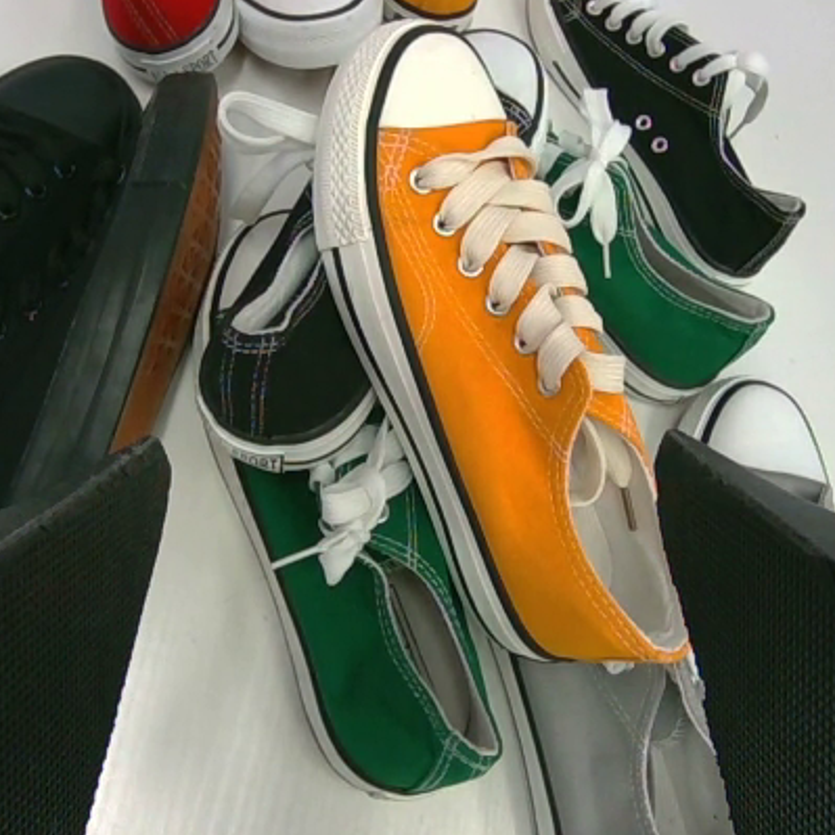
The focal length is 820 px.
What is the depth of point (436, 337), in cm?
28.4
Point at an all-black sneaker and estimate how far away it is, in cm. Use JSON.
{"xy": [74, 346], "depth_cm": 28.8}
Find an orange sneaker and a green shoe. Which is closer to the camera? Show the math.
Orange sneaker: pixel (455, 277), depth ≈ 28.7 cm
Green shoe: pixel (683, 325), depth ≈ 39.3 cm
Compare the depths: 28.7 < 39.3
Answer: orange sneaker
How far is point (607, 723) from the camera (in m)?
0.319
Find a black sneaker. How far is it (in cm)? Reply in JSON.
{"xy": [599, 30], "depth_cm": 48.8}
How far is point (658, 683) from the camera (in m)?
0.309
